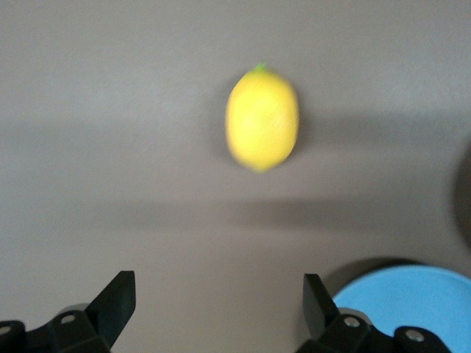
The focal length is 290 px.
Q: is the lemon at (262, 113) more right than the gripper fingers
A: Yes.
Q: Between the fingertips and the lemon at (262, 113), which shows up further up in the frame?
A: In the frame, the lemon at (262, 113) appears further up.
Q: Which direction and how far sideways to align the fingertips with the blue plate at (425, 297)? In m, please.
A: Roughly 0.211 m right for the blue plate at (425, 297).
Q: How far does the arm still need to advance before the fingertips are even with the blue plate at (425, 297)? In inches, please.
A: Approximately 5.2 in.
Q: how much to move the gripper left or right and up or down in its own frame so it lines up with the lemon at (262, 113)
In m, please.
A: To center the lemon at (262, 113) on the tool axis, the gripper moves 0.030 m right and 0.109 m up.
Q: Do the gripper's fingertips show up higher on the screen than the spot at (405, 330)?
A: Yes.
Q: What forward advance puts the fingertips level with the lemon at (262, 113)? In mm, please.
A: About 71 mm along the axis.
